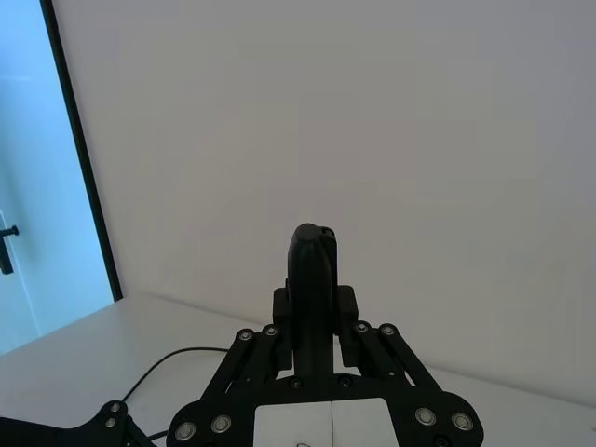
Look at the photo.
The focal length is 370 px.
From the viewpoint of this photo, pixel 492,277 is 17.6 inches away.
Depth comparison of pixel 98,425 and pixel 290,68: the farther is pixel 290,68.
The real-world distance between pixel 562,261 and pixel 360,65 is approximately 12.9 inches.
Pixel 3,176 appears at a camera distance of 43.9 inches.
